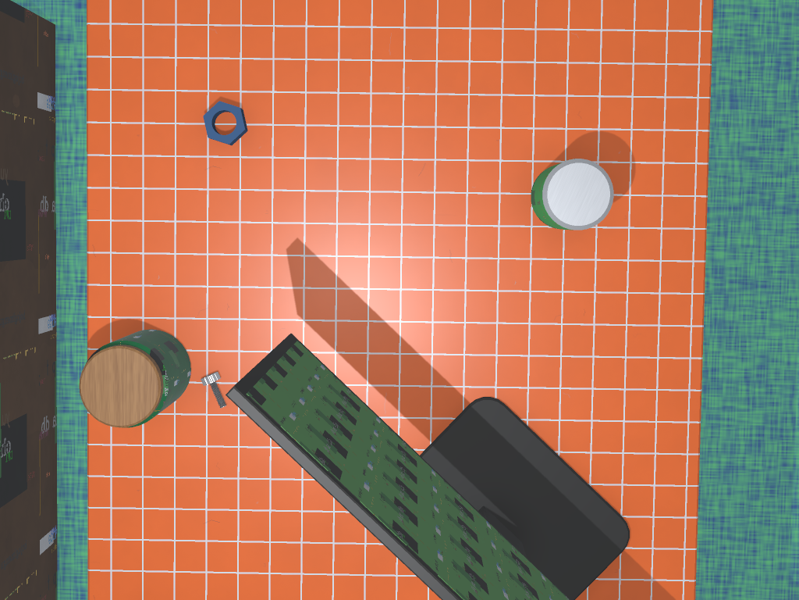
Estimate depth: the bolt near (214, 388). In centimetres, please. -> 126 centimeters
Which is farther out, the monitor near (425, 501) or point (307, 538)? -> Point (307, 538)
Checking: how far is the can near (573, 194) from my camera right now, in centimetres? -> 114 centimeters
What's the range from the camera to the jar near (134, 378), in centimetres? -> 113 centimeters
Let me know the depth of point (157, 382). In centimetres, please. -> 113 centimeters
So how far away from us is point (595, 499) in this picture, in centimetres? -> 127 centimeters
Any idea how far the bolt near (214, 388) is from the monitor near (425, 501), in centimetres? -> 37 centimeters
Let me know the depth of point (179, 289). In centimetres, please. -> 127 centimeters
